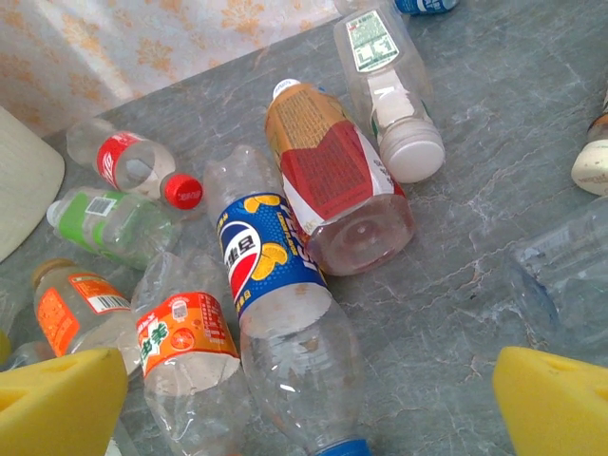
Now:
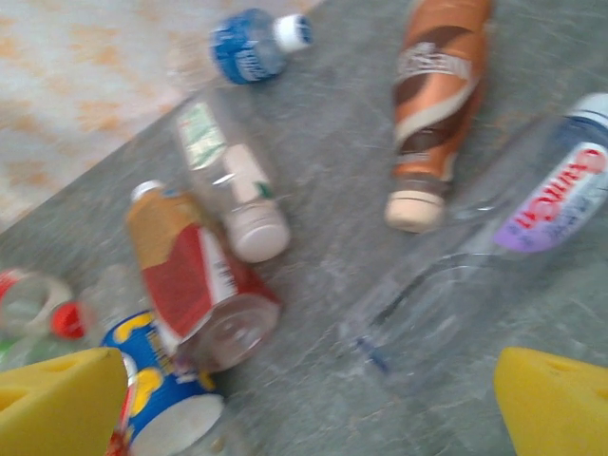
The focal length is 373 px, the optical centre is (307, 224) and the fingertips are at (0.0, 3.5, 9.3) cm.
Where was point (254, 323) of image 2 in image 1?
[384, 237]
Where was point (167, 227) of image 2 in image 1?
[320, 117]
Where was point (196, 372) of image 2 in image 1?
[315, 265]
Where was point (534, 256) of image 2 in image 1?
out of view
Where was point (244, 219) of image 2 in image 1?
[406, 130]
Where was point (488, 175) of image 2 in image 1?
out of view
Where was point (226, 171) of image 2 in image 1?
[391, 82]
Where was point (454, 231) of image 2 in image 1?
out of view
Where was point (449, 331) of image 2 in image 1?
out of view
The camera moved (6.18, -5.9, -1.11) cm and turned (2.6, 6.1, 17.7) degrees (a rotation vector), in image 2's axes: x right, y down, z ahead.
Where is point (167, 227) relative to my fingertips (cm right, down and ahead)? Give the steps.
Match in image 1: (320, 117)
Lens distortion: small
Without the rotation = (320, 117) rotated by (-2.6, -6.1, -17.7) degrees = (250, 141)
Parallax in y = 141 - 227 = -86 px
Pixels from centre = 141 - 224 = -83 px
Depth = (focal length · move down - pixels from centre · move ahead) / parallax = (373 · (-5.9) - (-83) · (-1.11)) / (-86) = (-2200.7 - 92.13) / (-86) = -2292.83 / (-86) = 26.7 cm
Right of the camera = (x - centre x) · depth / focal length = (167 - 307) · 26.7 / 373 = -10.0 cm
Down from the camera = (y - centre y) · depth / focal length = (227 - 224) · 26.7 / 373 = 0.2 cm
From the fingertips = (right, down, depth) - fingertips = (-10.0, 0.2, 26.7) - (0.0, 3.5, 9.3) = (-10.0, -3.3, 17.4) cm
Between the fingers? no
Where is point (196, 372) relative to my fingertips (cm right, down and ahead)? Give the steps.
Match in image 1: (315, 265)
Lens distortion: small
Without the rotation = (315, 265) rotated by (-2.6, -6.1, -17.7) degrees = (291, 284)
Parallax in x = 291 - 196 = 95 px
Pixels from centre = 291 - 307 = -16 px
Depth = (focal length · move right - pixels from centre · move ahead) / parallax = (373 · 6.18 - (-16) · (-1.11)) / 95 = (2305.14 - 17.76) / 95 = 2287.38 / 95 = 24.1 cm
Right of the camera ≈ -7.3 cm
Down from the camera ≈ 9.7 cm
From the fingertips = (right, down, depth) - fingertips = (-7.3, 9.7, 24.1) - (0.0, 3.5, 9.3) = (-7.3, 6.2, 14.8) cm
Between the fingers? no
